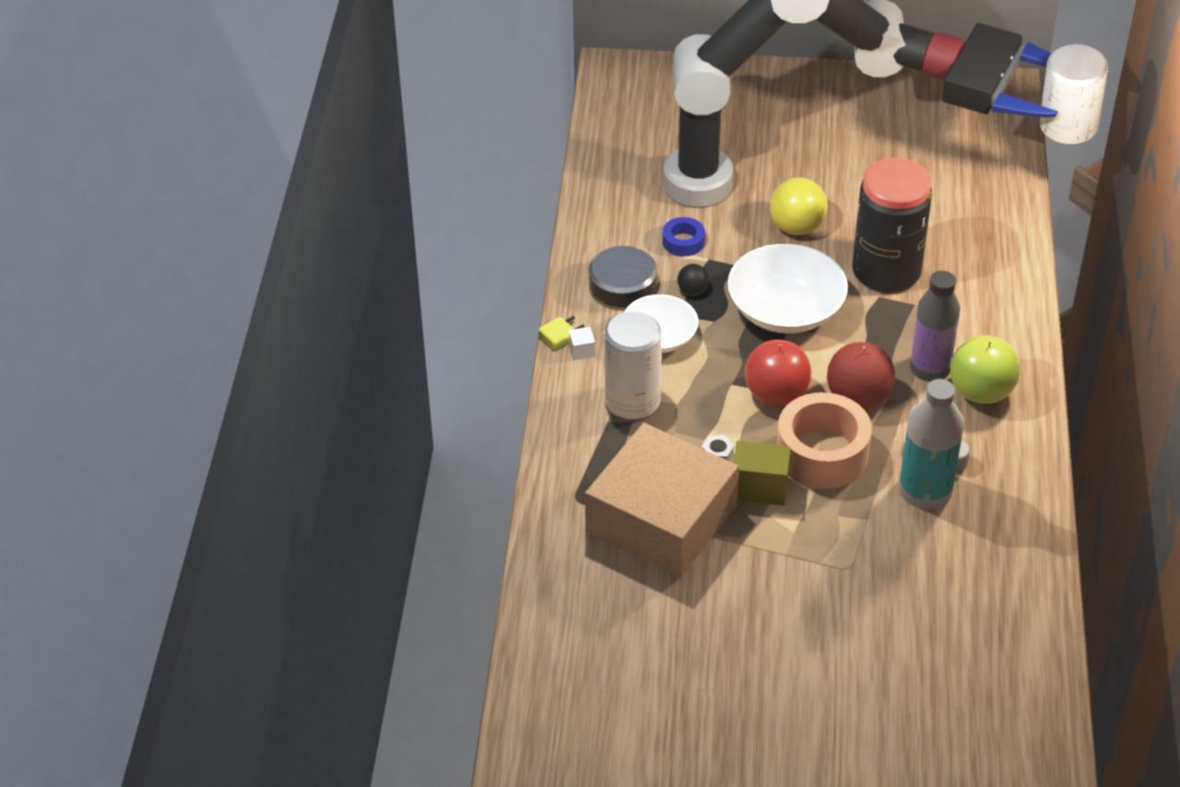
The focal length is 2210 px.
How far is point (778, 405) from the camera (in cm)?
260.4
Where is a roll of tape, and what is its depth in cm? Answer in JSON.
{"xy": [683, 228], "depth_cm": 282.8}
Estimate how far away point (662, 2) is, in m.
3.037
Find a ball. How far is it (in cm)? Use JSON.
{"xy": [798, 206], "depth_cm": 278.0}
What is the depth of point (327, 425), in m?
2.796
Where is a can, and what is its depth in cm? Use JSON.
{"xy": [632, 365], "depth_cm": 254.1}
